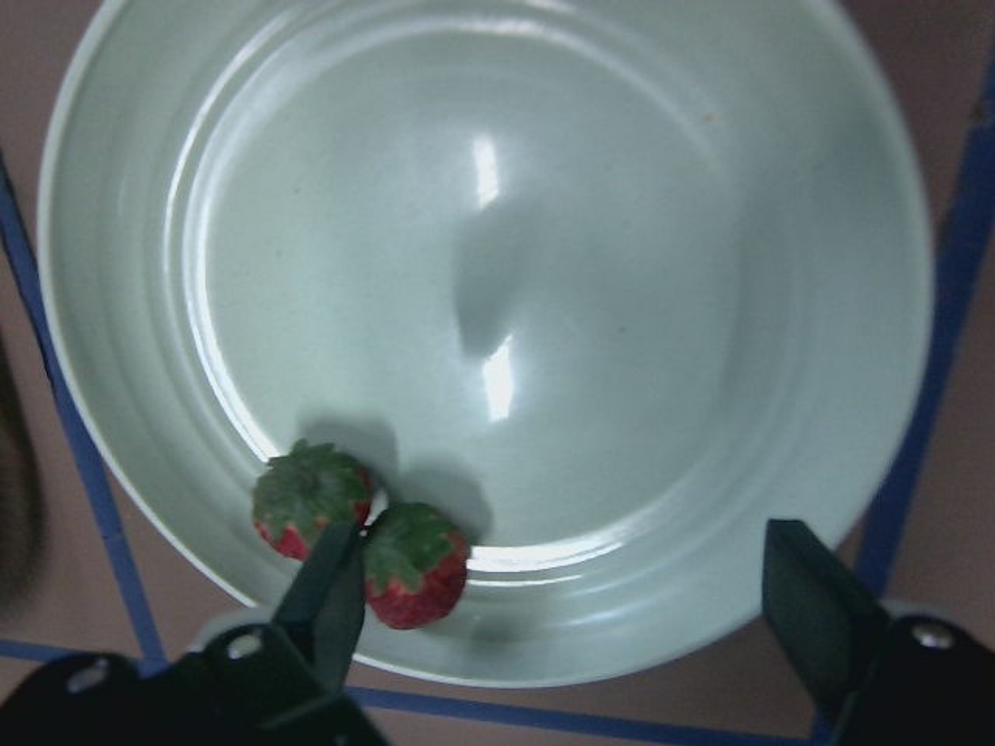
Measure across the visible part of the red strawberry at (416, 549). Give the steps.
Real size ~ 3.4 cm
Opposite edges: (416, 502), (416, 627)
Size in pixels = 627 - 502 = 125 px
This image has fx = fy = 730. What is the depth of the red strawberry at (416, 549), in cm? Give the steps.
Distance from the camera = focal length * real size / size in pixels = 730 * 3.4 / 125 = 19.9 cm
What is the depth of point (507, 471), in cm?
19.9
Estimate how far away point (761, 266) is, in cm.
15.8
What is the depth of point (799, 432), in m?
0.169
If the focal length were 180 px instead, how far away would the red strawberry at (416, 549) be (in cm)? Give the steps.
Distance from the camera = focal length * real size / size in pixels = 180 * 3.4 / 125 = 4.9 cm
